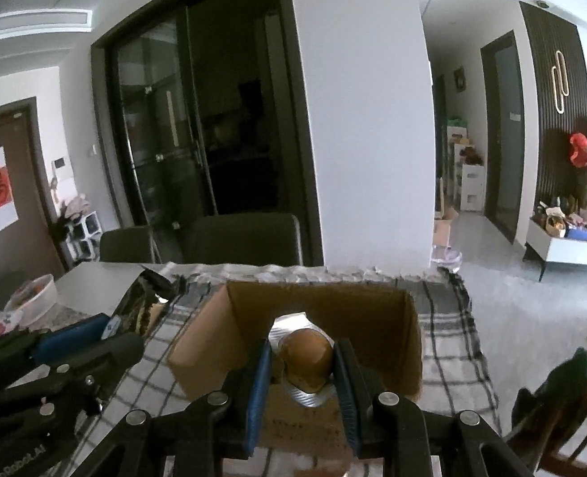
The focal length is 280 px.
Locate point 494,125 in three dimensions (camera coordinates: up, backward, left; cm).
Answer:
(140.5, -238.3, -228.7)

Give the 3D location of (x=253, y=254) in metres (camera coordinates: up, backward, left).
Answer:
(-0.044, -0.768, 0.113)

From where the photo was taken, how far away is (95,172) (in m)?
1.745

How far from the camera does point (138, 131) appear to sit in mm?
1651

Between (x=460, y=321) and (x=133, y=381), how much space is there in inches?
23.32

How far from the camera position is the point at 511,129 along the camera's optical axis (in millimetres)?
2009

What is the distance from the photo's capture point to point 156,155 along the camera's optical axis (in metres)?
1.700

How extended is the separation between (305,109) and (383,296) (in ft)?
3.841

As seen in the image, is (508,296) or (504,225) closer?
(508,296)

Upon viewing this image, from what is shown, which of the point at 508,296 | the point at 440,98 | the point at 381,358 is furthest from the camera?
the point at 440,98

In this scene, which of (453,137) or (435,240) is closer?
(435,240)

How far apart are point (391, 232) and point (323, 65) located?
908 mm

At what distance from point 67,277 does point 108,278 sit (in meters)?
0.348

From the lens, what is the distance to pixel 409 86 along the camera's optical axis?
1.063 metres

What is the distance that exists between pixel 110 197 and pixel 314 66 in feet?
5.620

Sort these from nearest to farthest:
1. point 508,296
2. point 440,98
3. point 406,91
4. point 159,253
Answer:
point 406,91, point 508,296, point 159,253, point 440,98

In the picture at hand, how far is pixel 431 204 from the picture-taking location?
4.125 ft

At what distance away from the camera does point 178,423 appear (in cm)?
5.8

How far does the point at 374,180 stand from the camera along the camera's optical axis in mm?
1291

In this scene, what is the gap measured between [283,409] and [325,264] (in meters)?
1.360

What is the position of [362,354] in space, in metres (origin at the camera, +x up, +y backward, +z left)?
(-0.151, -0.333, -0.091)

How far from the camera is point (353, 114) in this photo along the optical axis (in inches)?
46.89

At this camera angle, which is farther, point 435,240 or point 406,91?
point 435,240
